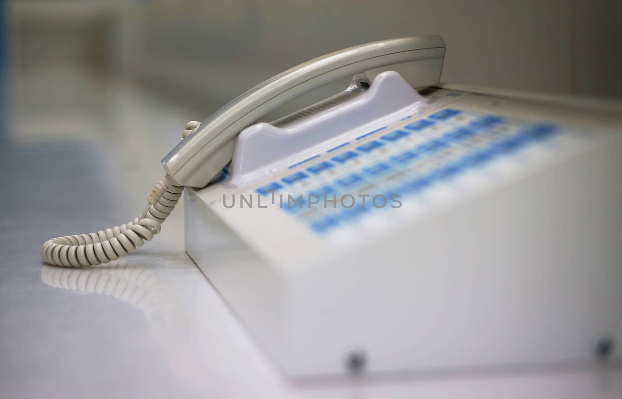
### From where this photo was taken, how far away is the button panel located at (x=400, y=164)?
~0.599 meters

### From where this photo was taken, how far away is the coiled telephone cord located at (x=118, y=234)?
~0.733 meters

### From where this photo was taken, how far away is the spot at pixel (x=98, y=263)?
~0.720 meters

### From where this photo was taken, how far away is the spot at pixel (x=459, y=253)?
~0.542 meters

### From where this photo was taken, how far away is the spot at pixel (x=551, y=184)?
~0.541 meters

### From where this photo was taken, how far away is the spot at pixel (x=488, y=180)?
~0.545 meters

